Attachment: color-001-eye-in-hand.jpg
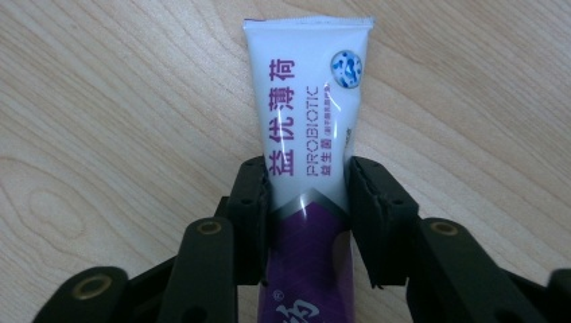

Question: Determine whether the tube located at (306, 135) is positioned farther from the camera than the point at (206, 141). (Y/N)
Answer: N

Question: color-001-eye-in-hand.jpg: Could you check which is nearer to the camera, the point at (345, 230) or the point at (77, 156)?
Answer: the point at (345, 230)

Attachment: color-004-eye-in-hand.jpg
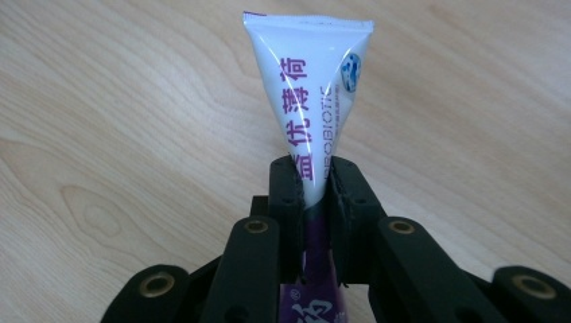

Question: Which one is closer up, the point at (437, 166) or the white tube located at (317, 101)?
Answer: the white tube located at (317, 101)

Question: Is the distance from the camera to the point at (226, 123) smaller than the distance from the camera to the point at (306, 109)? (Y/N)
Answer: N

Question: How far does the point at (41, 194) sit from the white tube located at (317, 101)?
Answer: 18 cm

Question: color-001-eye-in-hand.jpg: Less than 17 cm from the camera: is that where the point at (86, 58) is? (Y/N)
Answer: Y

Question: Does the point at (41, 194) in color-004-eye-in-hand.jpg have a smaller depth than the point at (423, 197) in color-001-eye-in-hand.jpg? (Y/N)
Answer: N

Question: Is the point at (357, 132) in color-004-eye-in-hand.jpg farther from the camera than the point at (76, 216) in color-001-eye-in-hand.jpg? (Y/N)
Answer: Y

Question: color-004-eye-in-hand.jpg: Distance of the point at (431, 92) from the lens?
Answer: 18 cm

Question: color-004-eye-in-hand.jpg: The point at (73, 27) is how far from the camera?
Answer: 19 cm

